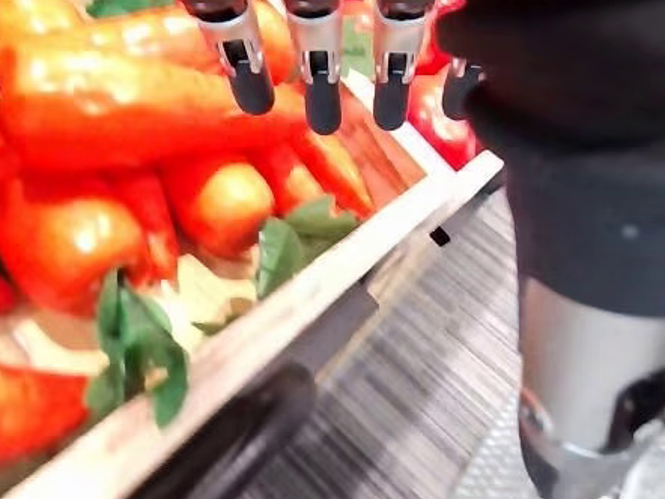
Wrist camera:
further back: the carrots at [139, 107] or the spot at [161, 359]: carrots at [139, 107]
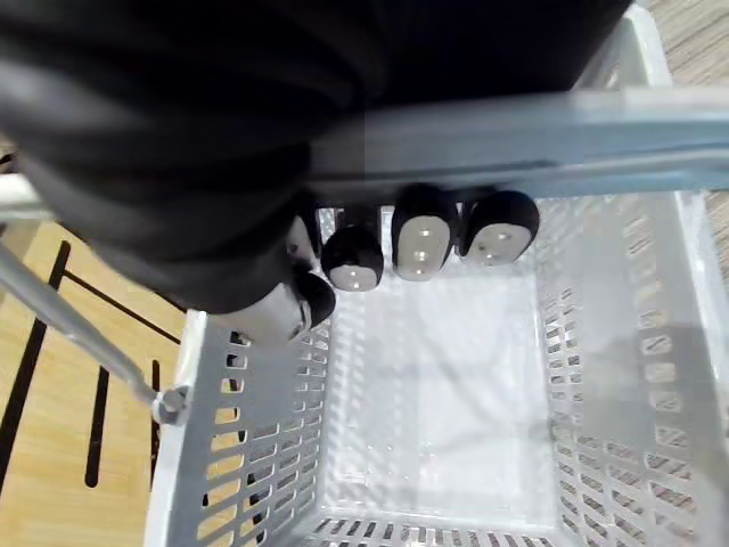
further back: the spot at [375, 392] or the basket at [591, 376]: spot at [375, 392]
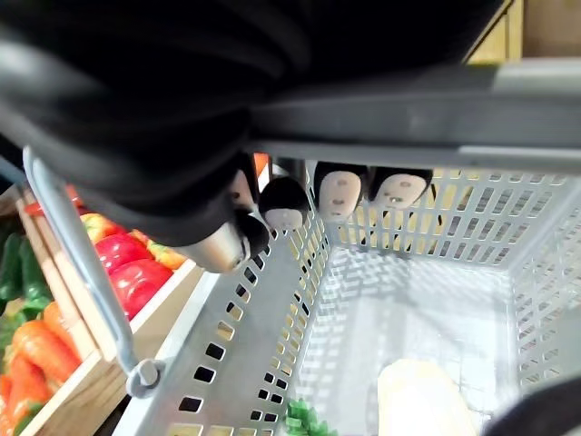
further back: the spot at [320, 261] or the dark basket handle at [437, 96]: spot at [320, 261]
